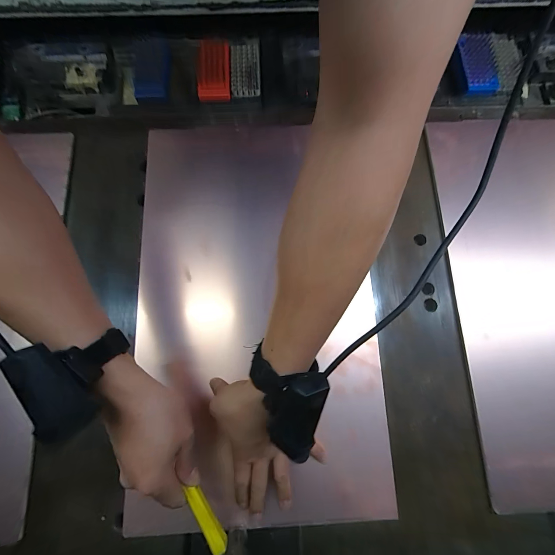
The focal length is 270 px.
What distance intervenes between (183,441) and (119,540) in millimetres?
219

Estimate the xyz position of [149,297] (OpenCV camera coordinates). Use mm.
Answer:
(-239, 38, 508)

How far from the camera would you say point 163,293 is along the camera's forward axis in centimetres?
54.5

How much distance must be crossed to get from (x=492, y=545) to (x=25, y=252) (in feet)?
1.979

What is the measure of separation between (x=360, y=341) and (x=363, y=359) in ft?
0.726

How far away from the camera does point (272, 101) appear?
0.491 meters

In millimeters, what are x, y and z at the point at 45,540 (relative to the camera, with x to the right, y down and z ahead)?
(-288, 327, 337)

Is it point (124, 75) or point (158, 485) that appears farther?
point (124, 75)

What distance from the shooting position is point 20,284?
0.710 feet

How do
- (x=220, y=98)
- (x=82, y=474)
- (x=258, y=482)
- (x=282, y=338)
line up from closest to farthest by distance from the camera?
1. (x=282, y=338)
2. (x=258, y=482)
3. (x=82, y=474)
4. (x=220, y=98)

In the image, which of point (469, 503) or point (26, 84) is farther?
point (26, 84)

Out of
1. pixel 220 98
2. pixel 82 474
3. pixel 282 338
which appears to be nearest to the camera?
pixel 282 338

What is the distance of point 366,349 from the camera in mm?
392

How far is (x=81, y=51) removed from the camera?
50.0cm

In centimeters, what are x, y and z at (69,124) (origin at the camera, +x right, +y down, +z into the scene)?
(-37.1, -27.2, 48.3)

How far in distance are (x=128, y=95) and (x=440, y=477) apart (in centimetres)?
81.6

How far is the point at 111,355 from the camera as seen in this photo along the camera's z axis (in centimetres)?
24.4

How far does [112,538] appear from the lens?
345 mm

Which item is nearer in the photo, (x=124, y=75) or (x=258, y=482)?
(x=258, y=482)

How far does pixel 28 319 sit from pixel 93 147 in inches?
14.74

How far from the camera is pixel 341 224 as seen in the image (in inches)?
7.29

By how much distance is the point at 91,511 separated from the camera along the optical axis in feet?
1.161

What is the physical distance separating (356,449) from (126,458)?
0.912ft
